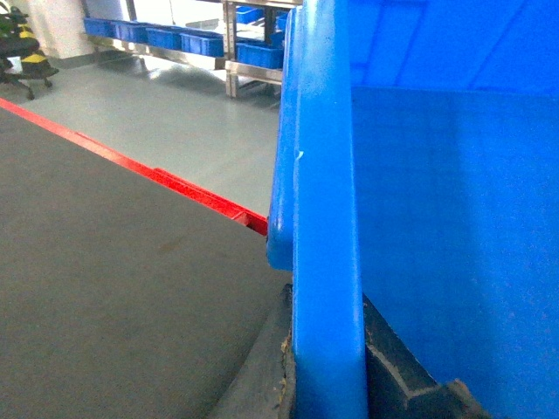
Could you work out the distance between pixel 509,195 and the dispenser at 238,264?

no dispenser visible

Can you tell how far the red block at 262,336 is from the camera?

not visible

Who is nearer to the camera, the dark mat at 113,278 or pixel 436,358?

pixel 436,358

